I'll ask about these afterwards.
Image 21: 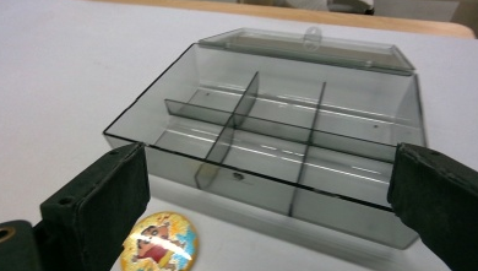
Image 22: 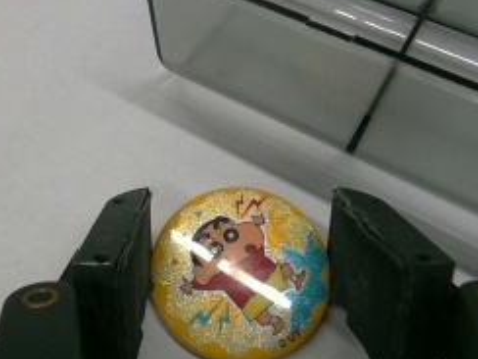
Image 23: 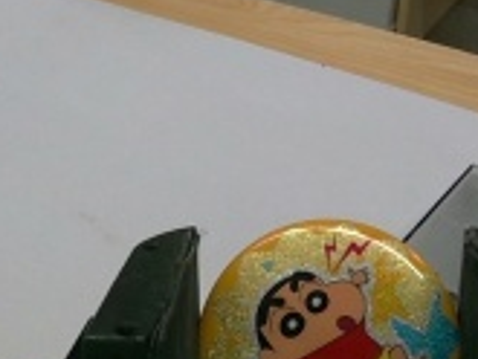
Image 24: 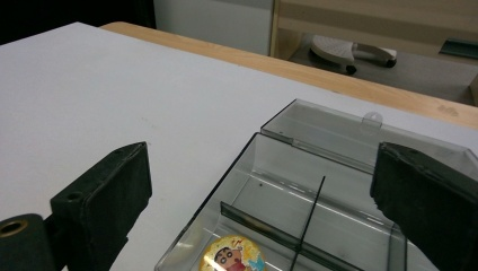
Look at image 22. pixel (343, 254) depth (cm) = 8.8
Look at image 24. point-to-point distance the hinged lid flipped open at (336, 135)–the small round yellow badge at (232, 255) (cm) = 16.7
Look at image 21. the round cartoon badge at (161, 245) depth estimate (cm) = 15.4
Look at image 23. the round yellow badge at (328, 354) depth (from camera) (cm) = 8.8
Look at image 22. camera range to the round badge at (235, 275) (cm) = 8.8
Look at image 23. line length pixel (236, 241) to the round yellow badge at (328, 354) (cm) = 18.6
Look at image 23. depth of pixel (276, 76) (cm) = 37.5
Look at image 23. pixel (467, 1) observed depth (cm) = 179.8
